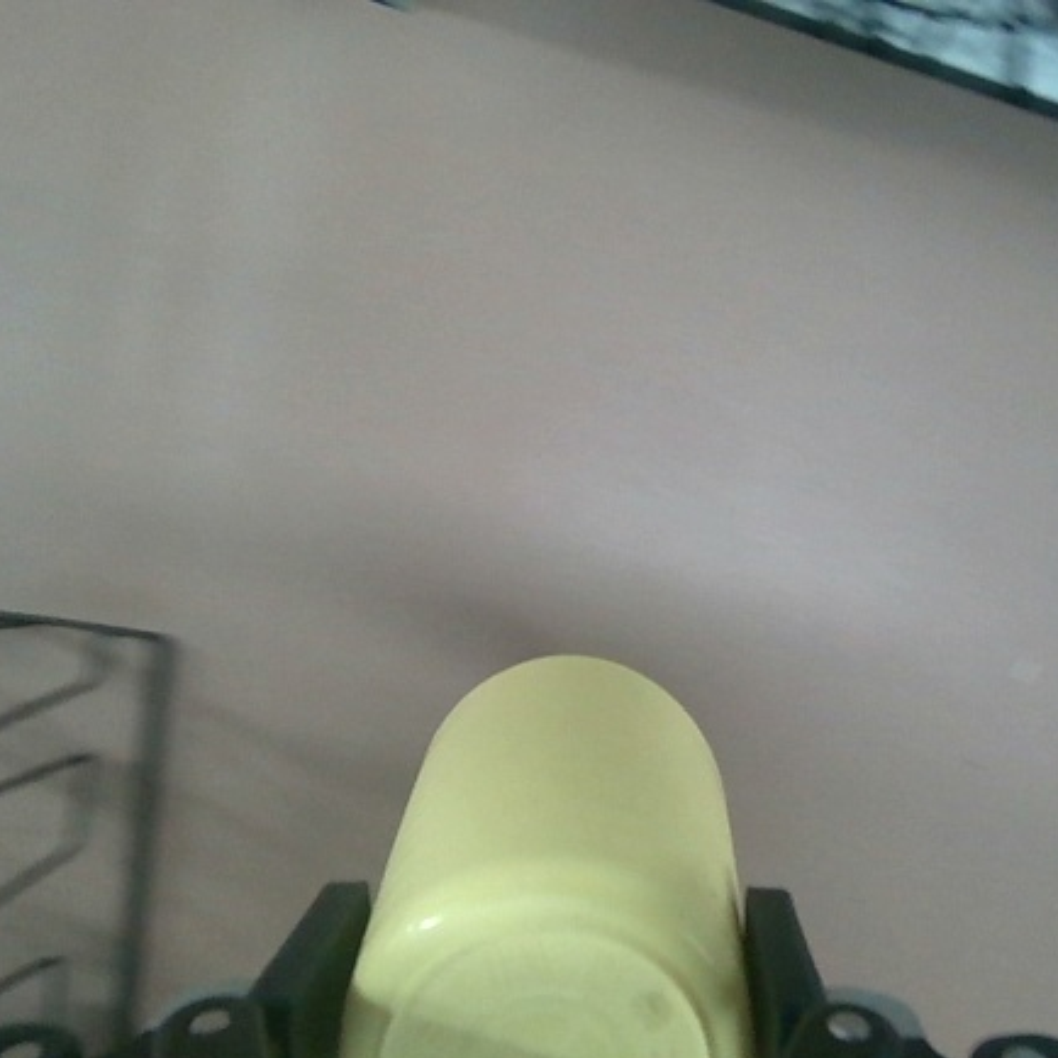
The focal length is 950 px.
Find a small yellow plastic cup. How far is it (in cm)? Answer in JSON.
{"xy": [552, 1000], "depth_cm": 12.6}
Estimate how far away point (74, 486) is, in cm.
39.6
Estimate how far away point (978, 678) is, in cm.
38.1
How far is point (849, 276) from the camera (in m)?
0.38
